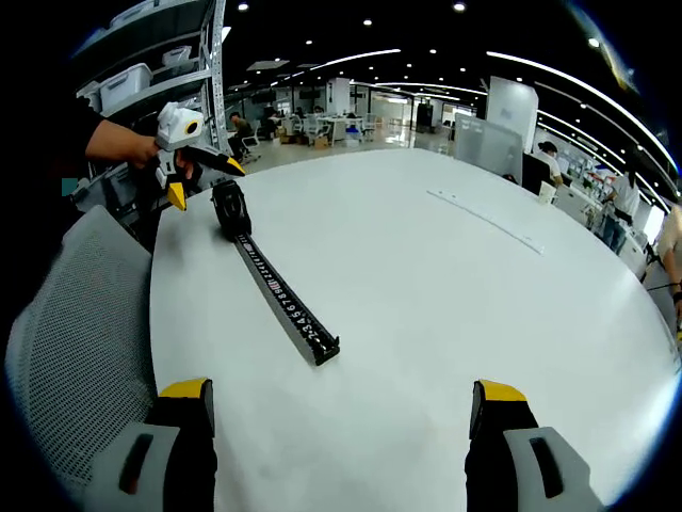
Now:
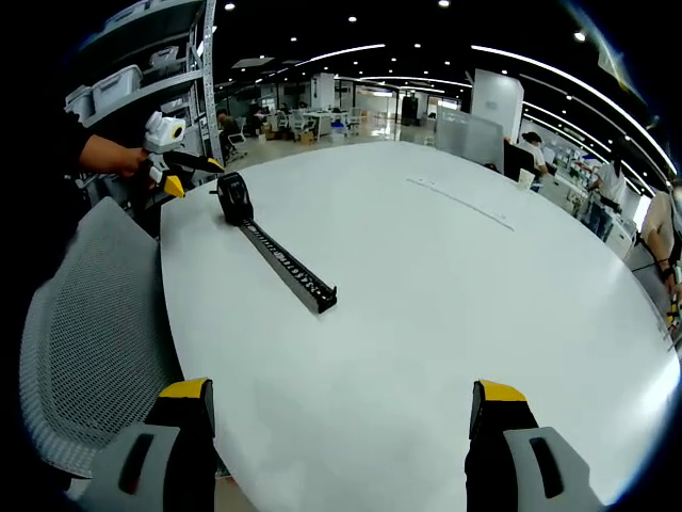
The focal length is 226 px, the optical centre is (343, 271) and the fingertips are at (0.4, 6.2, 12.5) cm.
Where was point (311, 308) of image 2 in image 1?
[308, 359]
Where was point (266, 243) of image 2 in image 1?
[261, 268]
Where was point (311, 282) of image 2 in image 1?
[310, 324]
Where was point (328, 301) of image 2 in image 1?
[329, 353]
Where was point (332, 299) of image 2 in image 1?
[333, 349]
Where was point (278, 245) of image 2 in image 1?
[274, 271]
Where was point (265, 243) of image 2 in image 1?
[260, 268]
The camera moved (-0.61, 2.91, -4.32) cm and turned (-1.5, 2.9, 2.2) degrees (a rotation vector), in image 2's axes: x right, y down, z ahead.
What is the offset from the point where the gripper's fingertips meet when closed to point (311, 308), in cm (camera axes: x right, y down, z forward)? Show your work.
In image 1: (308, 359)
Lens distortion: small
Corrected for the turn = (308, 359) rotated by (1.5, -2.9, -2.2) degrees = (300, 354)
Parallax in y = 354 - 308 = 46 px
Pixels from centre = 354 - 271 = 83 px
Depth = (focal length * move down - pixels from centre * move ahead) / parallax = (226 * 2.91 - 83 * (-4.32)) / 46 = (657.66 - (-358.56)) / 46 = 1016.22 / 46 = 22.1 cm
Right of the camera ~ -3.2 cm
Down from the camera ~ 3.8 cm
Offset = (right, down, depth) - fingertips = (-3.2, 3.8, 22.1) - (0.4, 6.2, 12.5) = (-3.6, -2.4, 9.6) cm
Is that point where the fingertips would close? no
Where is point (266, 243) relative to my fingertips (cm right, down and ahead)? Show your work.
In image 1: (261, 268)
Lens distortion: too large to triangulate
Depth by eye ~ 30.1 cm
Right of the camera ~ -10.7 cm
Down from the camera ~ -3.8 cm
Offset = (right, down, depth) - fingertips = (-10.7, -3.8, 30.1) - (0.4, 6.2, 12.5) = (-11.1, -10.0, 17.6) cm
Is that point where the fingertips would close? no
